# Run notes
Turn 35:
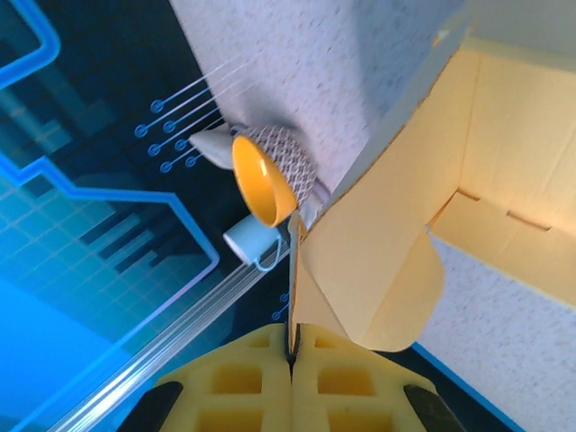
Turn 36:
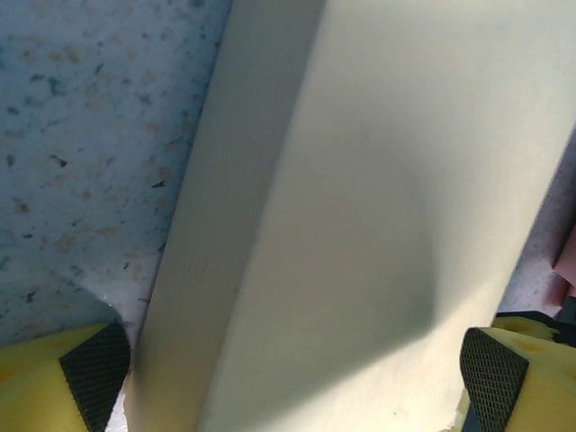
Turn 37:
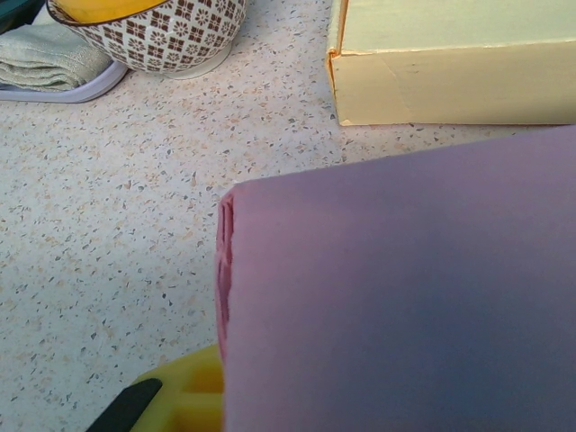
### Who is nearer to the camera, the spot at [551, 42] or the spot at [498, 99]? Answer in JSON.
{"estimate": "spot at [551, 42]"}

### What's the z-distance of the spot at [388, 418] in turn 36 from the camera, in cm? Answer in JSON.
{"estimate_cm": 10.7}

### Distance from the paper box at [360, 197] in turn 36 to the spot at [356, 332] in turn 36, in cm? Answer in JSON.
{"estimate_cm": 3.4}

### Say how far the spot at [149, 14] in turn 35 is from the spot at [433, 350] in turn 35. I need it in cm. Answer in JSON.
{"estimate_cm": 62.4}

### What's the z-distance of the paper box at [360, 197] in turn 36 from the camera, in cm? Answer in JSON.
{"estimate_cm": 7.3}

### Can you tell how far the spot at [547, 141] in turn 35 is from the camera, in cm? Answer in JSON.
{"estimate_cm": 16.7}

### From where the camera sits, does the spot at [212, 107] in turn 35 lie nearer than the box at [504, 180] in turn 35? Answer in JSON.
{"estimate": false}

